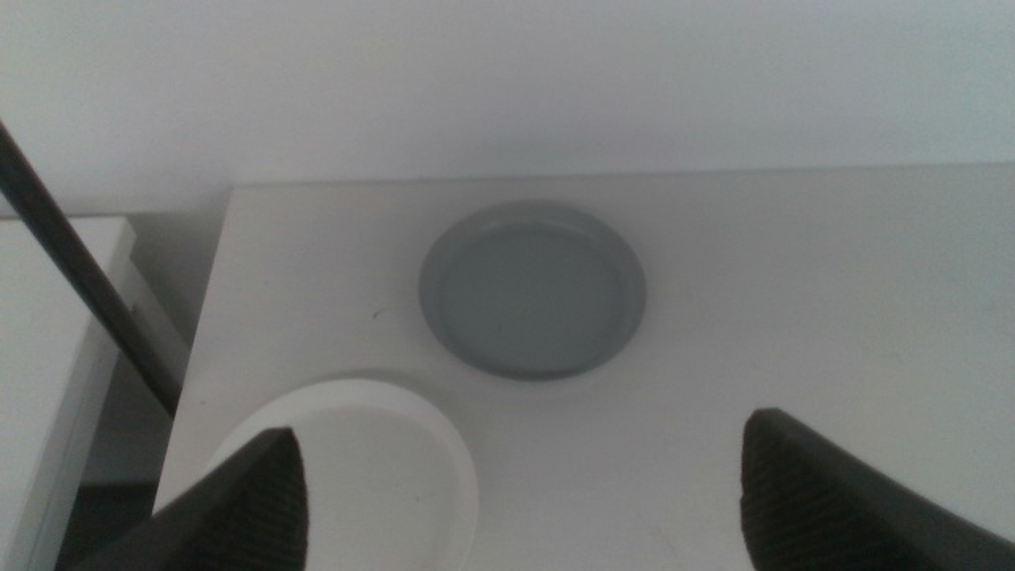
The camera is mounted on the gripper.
In the real scene, the dark rod at 80,252 and the white bowl at 357,475 are separated by 23cm, point to point.
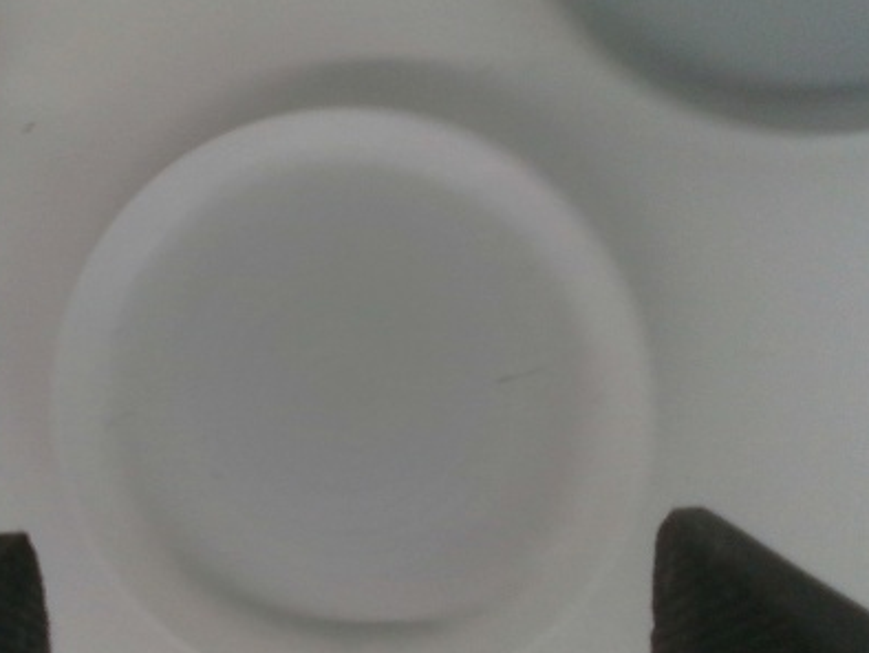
In the real scene, the white bowl at 358,367 and the grey-blue bowl at 786,27 are separated by 18cm, point to point.
